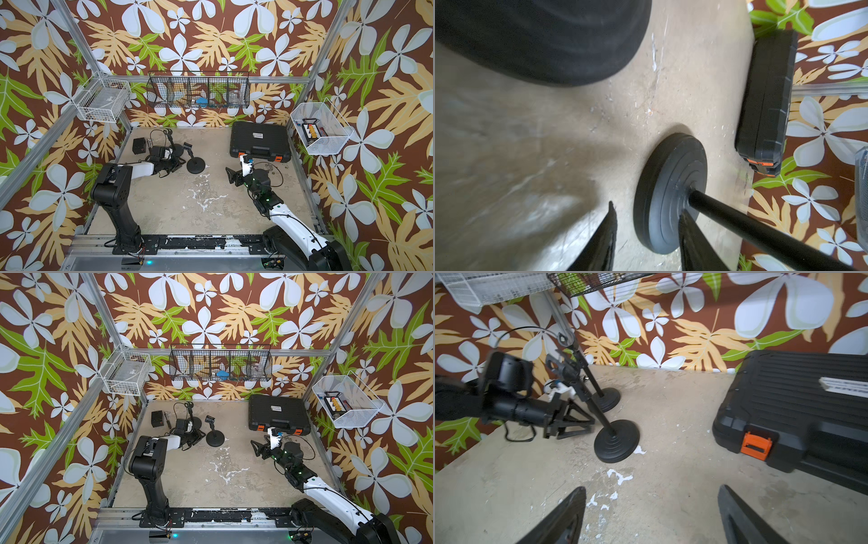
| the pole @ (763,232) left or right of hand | right |
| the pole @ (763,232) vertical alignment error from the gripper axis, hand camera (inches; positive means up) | -0.7 |
